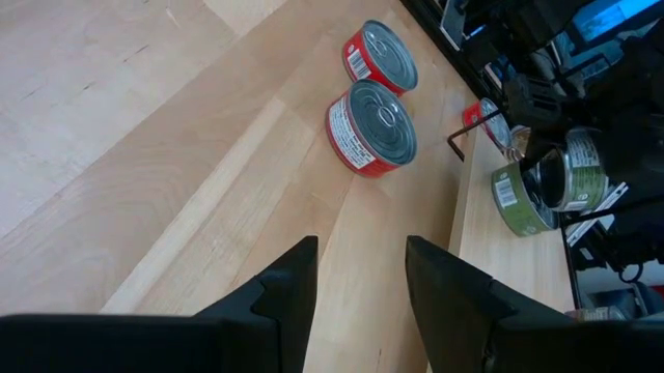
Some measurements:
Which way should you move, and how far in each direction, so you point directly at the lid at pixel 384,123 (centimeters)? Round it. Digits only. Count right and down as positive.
(3, -1)
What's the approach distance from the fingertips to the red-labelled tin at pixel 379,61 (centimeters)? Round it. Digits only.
27
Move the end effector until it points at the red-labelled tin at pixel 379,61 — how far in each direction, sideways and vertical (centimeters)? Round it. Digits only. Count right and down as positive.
(3, -6)
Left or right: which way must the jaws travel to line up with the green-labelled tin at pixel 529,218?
right
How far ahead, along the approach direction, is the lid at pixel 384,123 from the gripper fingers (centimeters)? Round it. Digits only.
21
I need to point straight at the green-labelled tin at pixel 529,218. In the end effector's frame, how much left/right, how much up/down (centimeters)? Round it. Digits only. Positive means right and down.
(19, 9)
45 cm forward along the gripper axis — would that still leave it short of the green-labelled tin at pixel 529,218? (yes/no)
No
